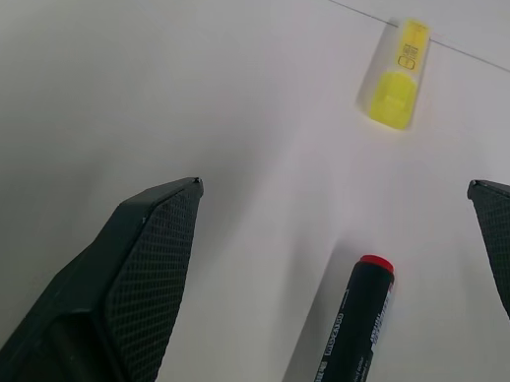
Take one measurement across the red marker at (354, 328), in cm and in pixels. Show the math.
True size ≈ 1.9 cm
Endpoints: (334, 322), (378, 336)
Apparent size = √((378 - 334)² + (336 - 322)²) = 46 px
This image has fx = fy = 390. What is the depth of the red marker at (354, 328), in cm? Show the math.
Depth = focal length × true size / apparent size = 390 × 1.9 / 46 = 16.1 cm
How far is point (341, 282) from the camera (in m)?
0.187
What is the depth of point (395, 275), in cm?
19.1
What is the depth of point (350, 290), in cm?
17.2
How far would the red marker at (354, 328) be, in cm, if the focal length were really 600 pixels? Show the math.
Depth = focal length × true size / apparent size = 600 × 1.9 / 46 = 24.8 cm
